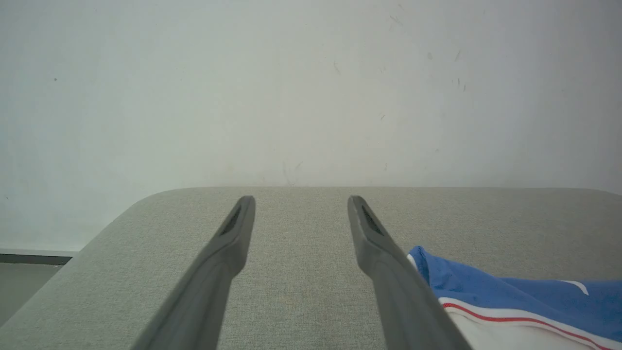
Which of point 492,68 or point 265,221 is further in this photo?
point 492,68

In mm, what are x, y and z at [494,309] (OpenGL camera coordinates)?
(164, -110, -205)

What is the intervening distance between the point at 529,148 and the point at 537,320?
1.996ft

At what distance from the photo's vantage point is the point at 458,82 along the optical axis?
0.538 metres

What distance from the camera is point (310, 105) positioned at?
559 millimetres

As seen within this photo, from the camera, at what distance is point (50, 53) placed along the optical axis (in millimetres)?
492

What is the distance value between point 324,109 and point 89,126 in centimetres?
58.7

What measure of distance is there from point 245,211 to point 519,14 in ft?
2.348

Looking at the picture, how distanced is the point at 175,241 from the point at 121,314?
0.358 ft

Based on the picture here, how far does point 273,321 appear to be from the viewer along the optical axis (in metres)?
0.220

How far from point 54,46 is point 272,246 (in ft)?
2.202

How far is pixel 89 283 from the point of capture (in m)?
0.270

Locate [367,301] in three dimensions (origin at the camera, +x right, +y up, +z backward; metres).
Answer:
(0.056, -0.115, -0.236)

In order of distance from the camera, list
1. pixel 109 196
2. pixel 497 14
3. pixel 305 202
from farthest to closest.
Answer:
1. pixel 109 196
2. pixel 497 14
3. pixel 305 202

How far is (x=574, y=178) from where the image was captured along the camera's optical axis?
0.648 metres

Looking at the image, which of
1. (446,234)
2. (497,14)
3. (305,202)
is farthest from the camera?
(497,14)

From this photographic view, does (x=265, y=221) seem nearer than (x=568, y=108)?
Yes

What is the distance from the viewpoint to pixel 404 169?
634 millimetres

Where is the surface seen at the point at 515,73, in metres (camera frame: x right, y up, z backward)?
(0.474, 0.261, -0.529)

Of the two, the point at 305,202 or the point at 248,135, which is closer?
the point at 305,202

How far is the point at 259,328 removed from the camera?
0.702 ft

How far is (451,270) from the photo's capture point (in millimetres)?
241

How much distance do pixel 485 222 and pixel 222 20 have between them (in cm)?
61.3
